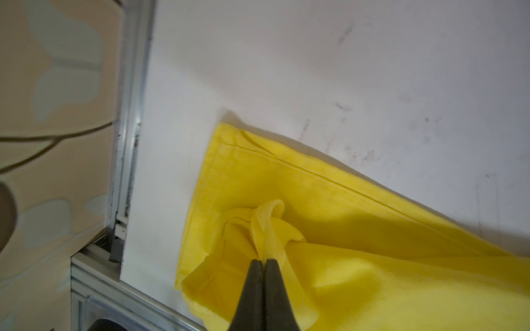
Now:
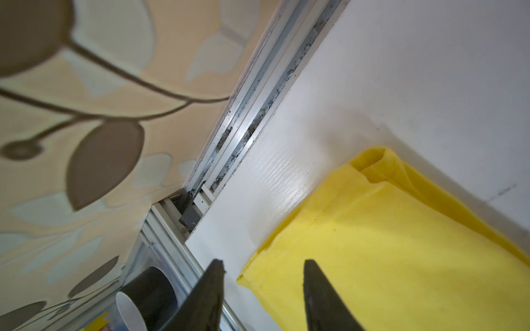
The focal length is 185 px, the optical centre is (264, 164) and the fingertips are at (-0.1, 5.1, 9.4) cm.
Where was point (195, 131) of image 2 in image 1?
[86, 166]
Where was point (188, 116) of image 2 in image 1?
[63, 154]
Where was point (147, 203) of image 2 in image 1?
[62, 258]
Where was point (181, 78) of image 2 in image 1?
[28, 121]
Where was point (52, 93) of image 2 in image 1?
out of view
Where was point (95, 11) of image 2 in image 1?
out of view
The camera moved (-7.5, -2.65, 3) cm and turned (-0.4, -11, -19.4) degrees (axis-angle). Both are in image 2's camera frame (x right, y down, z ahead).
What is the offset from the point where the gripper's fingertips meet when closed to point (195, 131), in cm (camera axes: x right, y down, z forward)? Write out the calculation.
Match in image 1: (86, 166)
Lens distortion: small
With the camera's turn undone = (86, 166) rotated by (0.4, 11, 19.4) degrees = (152, 119)
Disparity in x = 152 − 195 = -43 px
Pixels from centre = 152 − 264 = -112 px
Depth = (focal length × move right − pixels from centre × move ahead) / disparity = (185 × (-7.5) − (-112) × 3) / (-43) = (-1387.5 − (-336)) / (-43) = -1051.5 / (-43) = 24.5 cm
Right of the camera ≈ -9.0 cm
Down from the camera ≈ -4.1 cm
From the fingertips = (right, down, depth) − fingertips = (-9.0, -4.1, 24.5) − (-0.1, 5.1, 9.4) = (-8.9, -9.2, 15.1) cm
Between the fingers? no
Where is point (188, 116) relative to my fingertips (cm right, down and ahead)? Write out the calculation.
Match in image 1: (63, 154)
Lens distortion: small
With the camera's turn undone = (63, 154) rotated by (0.4, 11, 19.4) degrees = (139, 104)
Disparity in x = 139 − 188 = -49 px
Pixels from centre = 139 − 264 = -125 px
Depth = (focal length × move right − pixels from centre × move ahead) / disparity = (185 × (-7.5) − (-125) × 3) / (-49) = (-1387.5 − (-375)) / (-49) = -1012.5 / (-49) = 20.7 cm
Right of the camera ≈ -8.5 cm
Down from the camera ≈ -5.1 cm
From the fingertips = (right, down, depth) − fingertips = (-8.5, -5.1, 20.7) − (-0.1, 5.1, 9.4) = (-8.4, -10.2, 11.3) cm
Between the fingers? no
